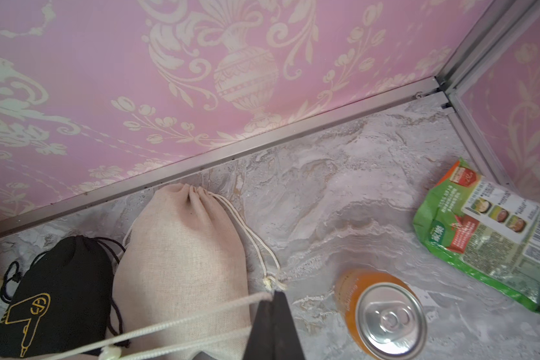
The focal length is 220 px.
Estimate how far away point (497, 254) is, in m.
0.256
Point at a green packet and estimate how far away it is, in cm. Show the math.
Position in the image: (497, 233)
Edges: (475, 278), (514, 193)
Size in pixels = sqrt((514 - 475)^2 + (278 - 193)^2) = 94 px
Actual size: about 10.6 cm
Distance = focal length * actual size / size in pixels = 220 * 10.6 / 94 = 24.8 cm
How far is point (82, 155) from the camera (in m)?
0.320
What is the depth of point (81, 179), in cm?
37.2
